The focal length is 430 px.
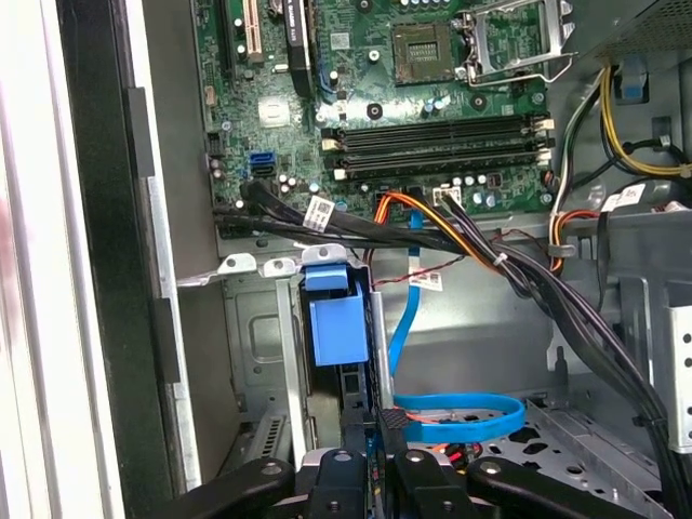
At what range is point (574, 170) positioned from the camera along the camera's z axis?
1.043ft

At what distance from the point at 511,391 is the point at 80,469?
29.1 centimetres

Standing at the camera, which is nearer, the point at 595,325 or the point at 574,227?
the point at 595,325

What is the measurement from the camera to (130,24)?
0.152 meters

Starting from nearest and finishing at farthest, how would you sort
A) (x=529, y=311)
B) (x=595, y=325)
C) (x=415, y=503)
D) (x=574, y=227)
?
(x=415, y=503)
(x=595, y=325)
(x=574, y=227)
(x=529, y=311)

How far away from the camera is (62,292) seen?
14.8cm

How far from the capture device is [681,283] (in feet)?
0.666

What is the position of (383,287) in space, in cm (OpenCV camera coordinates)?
(3.0, 1.7, 32.8)

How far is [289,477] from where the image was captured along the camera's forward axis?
10.7cm

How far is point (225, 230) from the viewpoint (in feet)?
0.973

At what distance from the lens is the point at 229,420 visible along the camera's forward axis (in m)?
0.288

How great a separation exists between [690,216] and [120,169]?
0.239 metres

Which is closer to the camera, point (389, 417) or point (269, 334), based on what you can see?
point (389, 417)

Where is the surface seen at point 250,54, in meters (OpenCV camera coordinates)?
(-0.063, -0.141, 0.287)

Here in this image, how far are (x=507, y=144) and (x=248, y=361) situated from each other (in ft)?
0.805

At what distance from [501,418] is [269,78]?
0.259 m

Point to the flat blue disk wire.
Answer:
[463,433]

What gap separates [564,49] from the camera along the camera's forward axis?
283 millimetres
